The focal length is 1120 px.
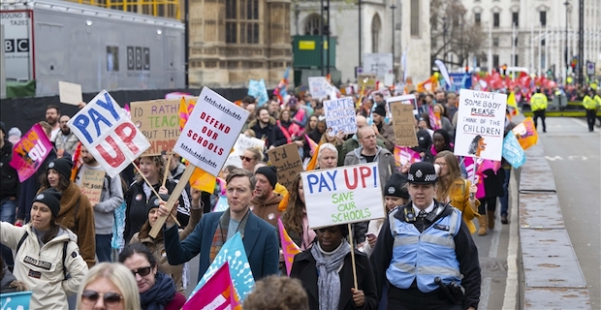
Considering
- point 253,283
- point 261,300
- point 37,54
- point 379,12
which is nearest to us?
point 261,300

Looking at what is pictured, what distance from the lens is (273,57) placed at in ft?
166

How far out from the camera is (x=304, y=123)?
22.5 meters

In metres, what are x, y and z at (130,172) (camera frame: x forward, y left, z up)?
(12.68, 1.93, -0.20)

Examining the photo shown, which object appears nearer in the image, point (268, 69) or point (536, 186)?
point (536, 186)

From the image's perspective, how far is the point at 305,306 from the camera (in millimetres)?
4047

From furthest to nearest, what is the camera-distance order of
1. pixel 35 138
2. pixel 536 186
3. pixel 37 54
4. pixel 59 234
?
pixel 37 54 → pixel 536 186 → pixel 35 138 → pixel 59 234

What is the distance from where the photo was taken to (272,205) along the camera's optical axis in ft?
25.9

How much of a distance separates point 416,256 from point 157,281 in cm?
163

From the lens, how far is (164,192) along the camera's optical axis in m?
7.18

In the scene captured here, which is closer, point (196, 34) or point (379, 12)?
point (196, 34)

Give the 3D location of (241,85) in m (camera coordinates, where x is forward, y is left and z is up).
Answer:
(48.12, 2.53, 2.99)

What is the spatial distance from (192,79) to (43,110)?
27480 millimetres

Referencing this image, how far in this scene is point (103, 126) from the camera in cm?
807

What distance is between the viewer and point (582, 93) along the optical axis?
56750 mm

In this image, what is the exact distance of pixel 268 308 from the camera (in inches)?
154

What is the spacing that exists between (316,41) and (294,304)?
5766 cm

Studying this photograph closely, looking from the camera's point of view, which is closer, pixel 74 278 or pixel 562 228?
pixel 74 278

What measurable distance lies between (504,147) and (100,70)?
13.0 m

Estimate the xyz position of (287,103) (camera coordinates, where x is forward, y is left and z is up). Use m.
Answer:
(26.44, 0.31, 1.23)

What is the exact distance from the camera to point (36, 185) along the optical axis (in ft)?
37.9

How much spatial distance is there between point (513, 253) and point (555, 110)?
44063 millimetres

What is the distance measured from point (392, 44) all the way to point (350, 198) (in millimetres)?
68077
